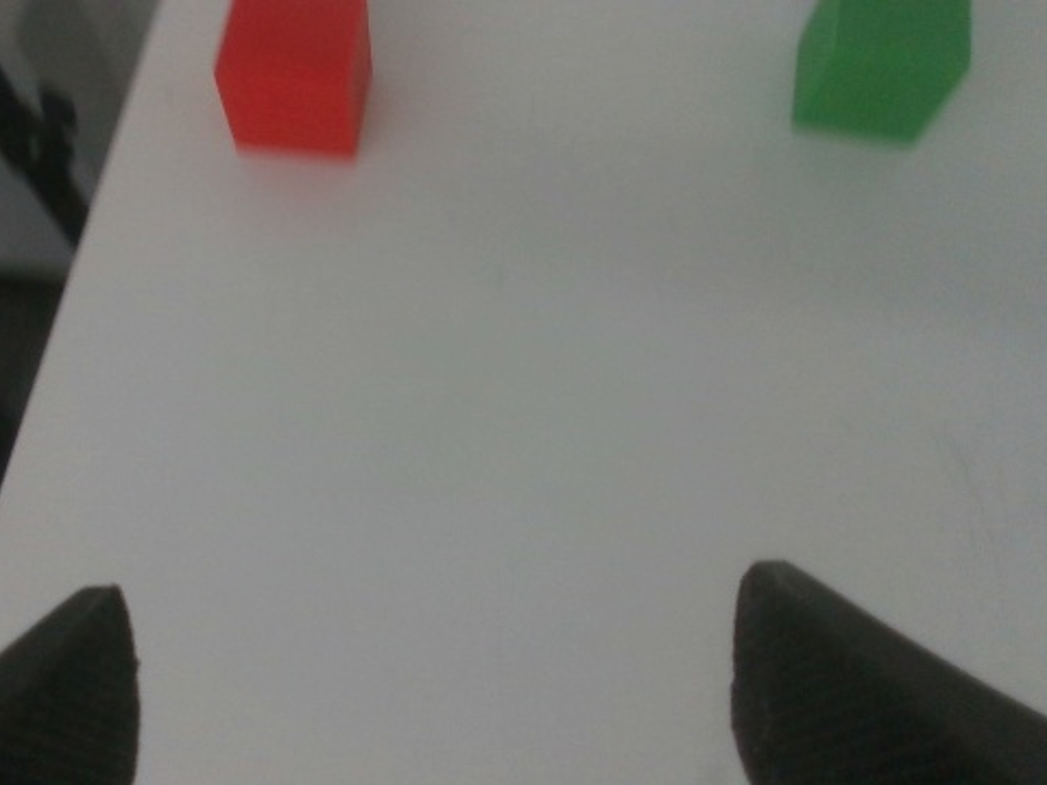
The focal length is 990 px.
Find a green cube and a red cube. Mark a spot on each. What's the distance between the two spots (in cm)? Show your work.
Green cube: at (882, 64), depth ≈ 38.3 cm
Red cube: at (297, 77), depth ≈ 37.2 cm
Gap in the image plane ≈ 22.4 cm
Depth gap = 38.3 - 37.2 = 1.1 cm
Distance = sqrt(gap in the image plane^2 + depth gap^2) = sqrt(22.4^2 + 1.1^2) = 22.4 cm
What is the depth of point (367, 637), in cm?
34.5
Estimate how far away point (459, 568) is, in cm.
35.3
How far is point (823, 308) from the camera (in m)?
0.389
